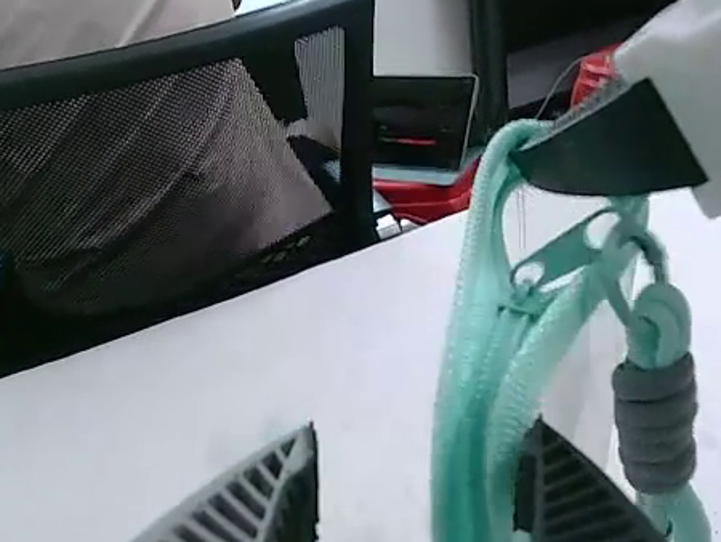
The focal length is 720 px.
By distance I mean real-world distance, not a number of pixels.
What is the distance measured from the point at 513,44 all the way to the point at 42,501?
84.01 inches

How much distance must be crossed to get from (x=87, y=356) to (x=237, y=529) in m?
0.45

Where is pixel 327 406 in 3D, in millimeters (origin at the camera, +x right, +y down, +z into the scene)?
(-19, 78, 412)

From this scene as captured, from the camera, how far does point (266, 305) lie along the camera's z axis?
51.4cm

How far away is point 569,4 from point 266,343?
2.10 m

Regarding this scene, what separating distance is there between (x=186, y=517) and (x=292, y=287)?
42.4cm

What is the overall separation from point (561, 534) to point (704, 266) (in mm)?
385

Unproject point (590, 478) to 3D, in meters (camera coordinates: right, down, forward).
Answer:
(0.035, 0.032, 0.109)

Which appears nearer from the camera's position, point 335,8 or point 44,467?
point 44,467

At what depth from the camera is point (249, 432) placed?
1.343ft

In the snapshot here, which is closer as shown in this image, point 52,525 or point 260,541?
point 260,541

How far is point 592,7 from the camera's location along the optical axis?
2278mm

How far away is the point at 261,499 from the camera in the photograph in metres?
0.11

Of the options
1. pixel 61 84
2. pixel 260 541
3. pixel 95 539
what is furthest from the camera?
pixel 61 84

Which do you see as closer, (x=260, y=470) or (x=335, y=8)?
(x=260, y=470)

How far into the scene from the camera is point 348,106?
2.484ft

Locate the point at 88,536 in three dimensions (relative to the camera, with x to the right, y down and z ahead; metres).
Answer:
(-0.141, 0.138, 0.372)

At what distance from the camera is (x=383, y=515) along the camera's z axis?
34.0 centimetres

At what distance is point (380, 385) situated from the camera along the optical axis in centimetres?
41.7

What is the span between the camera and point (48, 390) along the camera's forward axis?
488mm

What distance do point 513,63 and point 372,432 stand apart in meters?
2.12

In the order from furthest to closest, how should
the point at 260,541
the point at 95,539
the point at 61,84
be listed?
1. the point at 61,84
2. the point at 95,539
3. the point at 260,541

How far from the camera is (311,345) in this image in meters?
0.46
